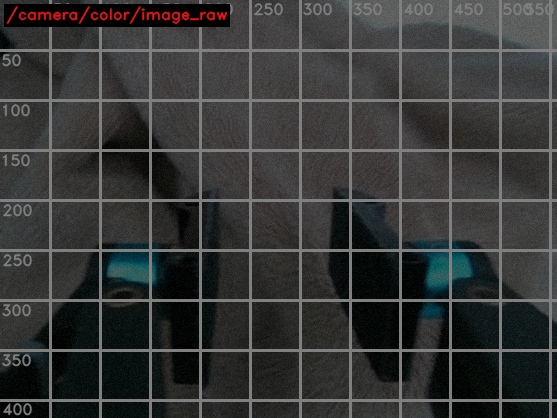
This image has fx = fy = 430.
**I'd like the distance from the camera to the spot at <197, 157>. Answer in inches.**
5 inches

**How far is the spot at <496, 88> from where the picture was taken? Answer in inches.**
9 inches

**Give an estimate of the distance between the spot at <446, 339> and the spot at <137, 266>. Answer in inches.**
2 inches

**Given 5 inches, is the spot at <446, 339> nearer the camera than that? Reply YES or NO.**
YES

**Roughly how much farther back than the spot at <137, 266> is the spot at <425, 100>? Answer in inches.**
6 inches

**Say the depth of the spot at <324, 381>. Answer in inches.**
4 inches

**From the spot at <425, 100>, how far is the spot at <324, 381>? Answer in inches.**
6 inches

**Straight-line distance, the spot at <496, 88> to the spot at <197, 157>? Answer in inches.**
7 inches

